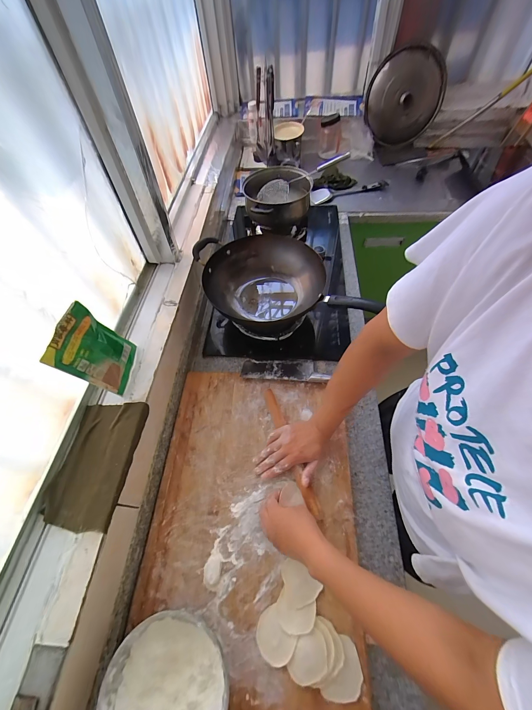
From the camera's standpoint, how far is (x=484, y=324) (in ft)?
0.828

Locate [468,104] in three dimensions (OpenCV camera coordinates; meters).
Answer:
(0.896, -1.110, 1.200)

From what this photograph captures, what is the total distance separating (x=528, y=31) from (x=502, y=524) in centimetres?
183.2

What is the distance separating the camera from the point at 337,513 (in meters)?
0.521

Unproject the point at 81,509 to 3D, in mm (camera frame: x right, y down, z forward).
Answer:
(-291, 244, 428)

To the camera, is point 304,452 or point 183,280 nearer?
point 304,452

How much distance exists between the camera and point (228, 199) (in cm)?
112.0

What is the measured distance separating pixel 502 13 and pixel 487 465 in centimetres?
178.1

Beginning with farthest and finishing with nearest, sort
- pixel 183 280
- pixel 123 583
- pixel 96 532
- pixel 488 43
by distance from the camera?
pixel 488 43, pixel 183 280, pixel 123 583, pixel 96 532

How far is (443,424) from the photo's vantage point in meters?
0.301

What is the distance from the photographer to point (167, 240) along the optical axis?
0.707m

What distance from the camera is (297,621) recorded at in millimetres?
437

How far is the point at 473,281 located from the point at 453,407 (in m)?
0.129

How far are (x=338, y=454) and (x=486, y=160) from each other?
5.179 ft

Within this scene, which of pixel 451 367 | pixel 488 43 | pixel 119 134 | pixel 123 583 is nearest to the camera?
pixel 451 367

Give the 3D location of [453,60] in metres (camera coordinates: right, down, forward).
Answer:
(0.768, -1.205, 1.108)

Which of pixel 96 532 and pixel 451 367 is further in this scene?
pixel 96 532

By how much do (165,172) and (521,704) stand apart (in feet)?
3.718

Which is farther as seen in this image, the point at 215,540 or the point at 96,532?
the point at 215,540

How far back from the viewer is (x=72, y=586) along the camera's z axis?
38.0 cm

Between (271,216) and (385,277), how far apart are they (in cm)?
65.6

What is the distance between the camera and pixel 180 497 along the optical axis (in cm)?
54.7

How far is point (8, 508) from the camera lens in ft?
1.274
